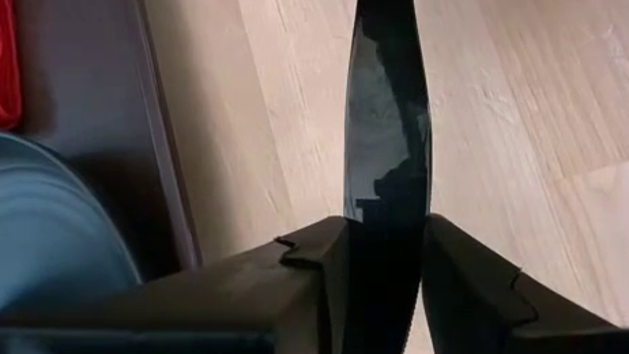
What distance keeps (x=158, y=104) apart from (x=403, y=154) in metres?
0.128

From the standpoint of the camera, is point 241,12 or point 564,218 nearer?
point 564,218

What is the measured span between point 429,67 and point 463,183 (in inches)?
1.78

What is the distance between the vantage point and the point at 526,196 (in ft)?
0.485

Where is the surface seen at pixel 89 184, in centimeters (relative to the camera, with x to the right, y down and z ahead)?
(-9.0, 0.3, 17.7)

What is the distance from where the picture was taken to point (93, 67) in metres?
0.231

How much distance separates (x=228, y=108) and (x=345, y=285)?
12.9 centimetres

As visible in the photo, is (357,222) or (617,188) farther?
(617,188)

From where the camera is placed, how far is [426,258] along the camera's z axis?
3.18 inches

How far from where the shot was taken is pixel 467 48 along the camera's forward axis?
6.25 inches

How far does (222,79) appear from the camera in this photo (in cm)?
20.1

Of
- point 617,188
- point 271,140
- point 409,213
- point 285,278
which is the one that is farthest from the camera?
point 271,140

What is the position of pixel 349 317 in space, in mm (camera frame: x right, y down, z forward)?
(8, 30, 96)

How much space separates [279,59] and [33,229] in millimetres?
153

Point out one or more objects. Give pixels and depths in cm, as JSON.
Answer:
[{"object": "shiny metal knife", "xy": [385, 117], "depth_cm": 9.2}]

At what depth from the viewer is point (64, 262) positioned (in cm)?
21.7

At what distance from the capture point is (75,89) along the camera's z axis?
23.6 centimetres

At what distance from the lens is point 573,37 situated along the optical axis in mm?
145
